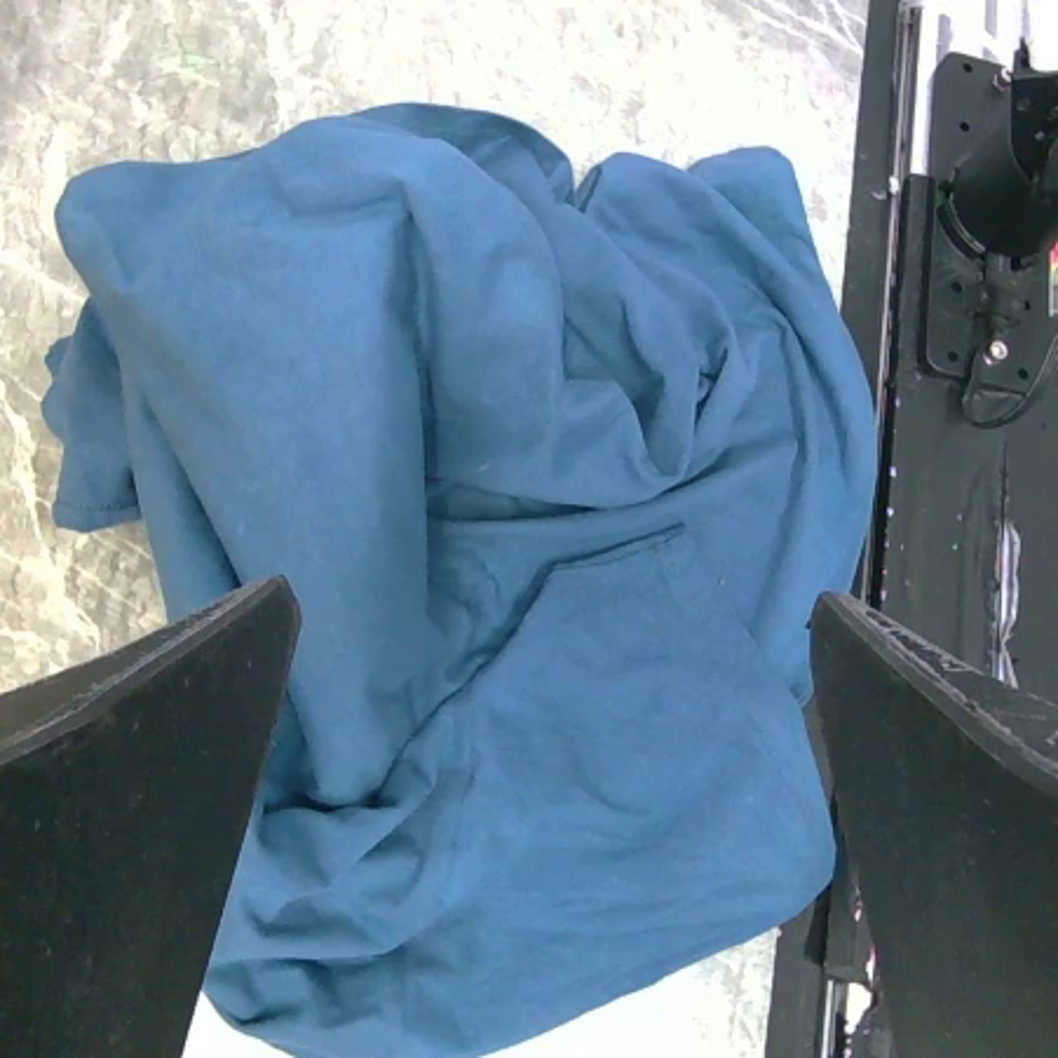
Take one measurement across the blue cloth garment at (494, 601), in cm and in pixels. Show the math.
True size ~ 39.8 cm
Edges: (388, 108), (582, 1009)
Apparent size = sqrt((582 - 388)**2 + (1009 - 108)**2) = 922 px
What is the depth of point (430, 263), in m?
0.330
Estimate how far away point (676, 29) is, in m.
0.495
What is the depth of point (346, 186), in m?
0.319
